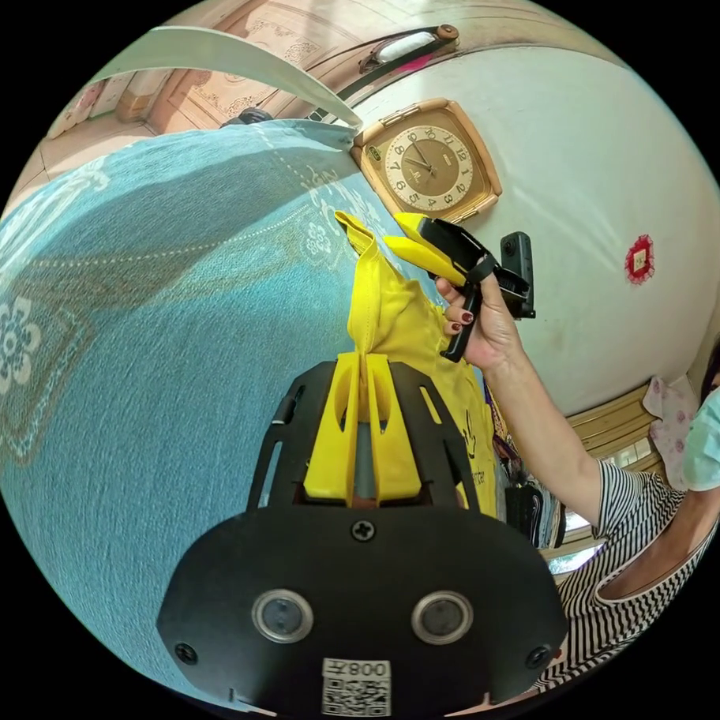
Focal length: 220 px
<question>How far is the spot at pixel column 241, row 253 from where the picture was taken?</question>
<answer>14.9 centimeters</answer>
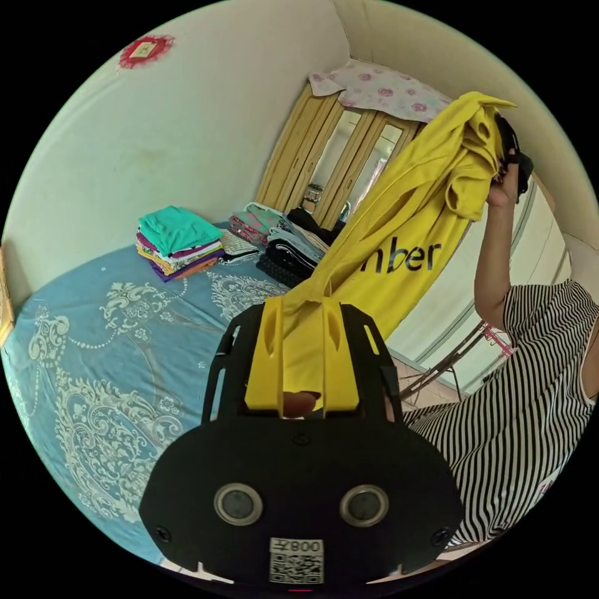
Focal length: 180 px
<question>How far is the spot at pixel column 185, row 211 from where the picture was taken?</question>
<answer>80.8 centimeters</answer>
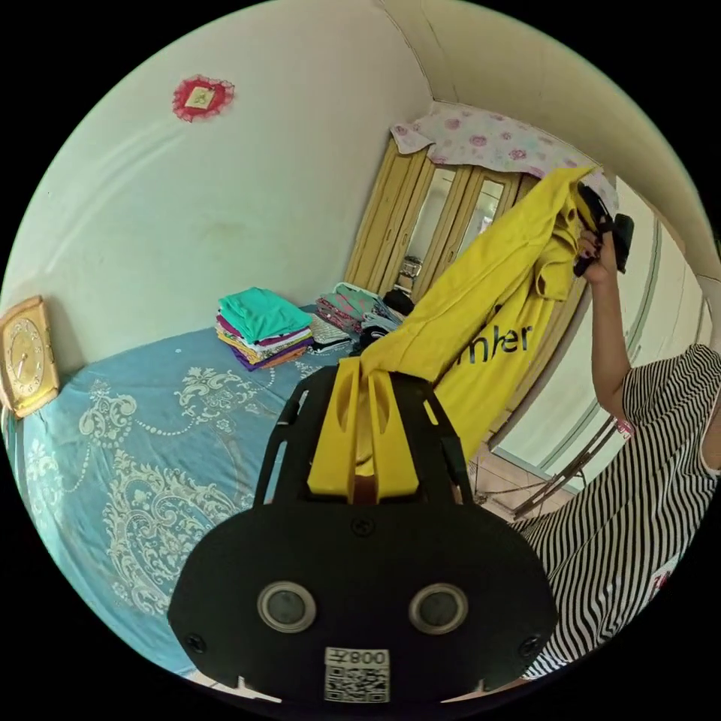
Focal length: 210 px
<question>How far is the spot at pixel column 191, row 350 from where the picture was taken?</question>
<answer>79.8 centimeters</answer>
